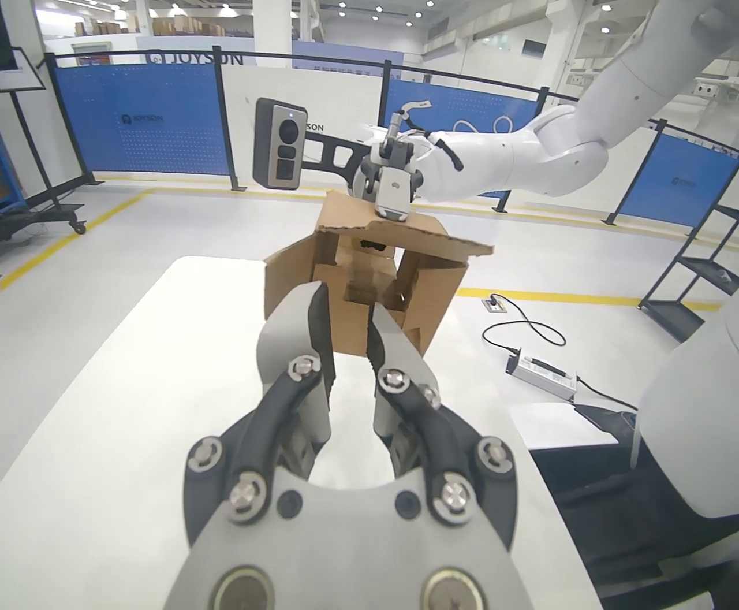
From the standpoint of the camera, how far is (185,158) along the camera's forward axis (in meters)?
2.641

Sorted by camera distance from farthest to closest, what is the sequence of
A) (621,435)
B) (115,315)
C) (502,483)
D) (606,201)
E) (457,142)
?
(606,201) > (115,315) > (621,435) > (457,142) > (502,483)

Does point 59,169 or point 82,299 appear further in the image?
point 59,169

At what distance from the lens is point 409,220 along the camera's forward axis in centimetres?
17.6

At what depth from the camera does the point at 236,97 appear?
2349 mm

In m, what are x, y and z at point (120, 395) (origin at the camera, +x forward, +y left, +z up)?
(0.335, 0.294, -0.108)

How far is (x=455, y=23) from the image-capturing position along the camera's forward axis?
14.097 ft

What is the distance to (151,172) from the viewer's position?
2708 mm

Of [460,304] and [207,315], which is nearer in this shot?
[207,315]

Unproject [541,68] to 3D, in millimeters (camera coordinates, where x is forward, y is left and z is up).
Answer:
(3391, -2515, 3216)

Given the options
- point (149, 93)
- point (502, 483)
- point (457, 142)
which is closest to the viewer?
point (502, 483)

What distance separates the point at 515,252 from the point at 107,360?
8.507 feet

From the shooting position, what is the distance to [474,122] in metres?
2.499

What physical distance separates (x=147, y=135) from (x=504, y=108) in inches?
132.22

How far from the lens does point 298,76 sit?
2.277 meters

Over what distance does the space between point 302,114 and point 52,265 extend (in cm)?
223.7

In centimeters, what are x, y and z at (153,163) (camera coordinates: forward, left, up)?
(265.3, 199.6, 147.3)

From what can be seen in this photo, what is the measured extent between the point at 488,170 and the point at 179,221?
2.471 metres

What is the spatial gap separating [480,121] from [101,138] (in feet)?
11.882

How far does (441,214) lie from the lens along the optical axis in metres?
2.876

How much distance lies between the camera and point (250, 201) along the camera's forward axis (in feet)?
8.704

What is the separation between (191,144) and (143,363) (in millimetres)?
3017
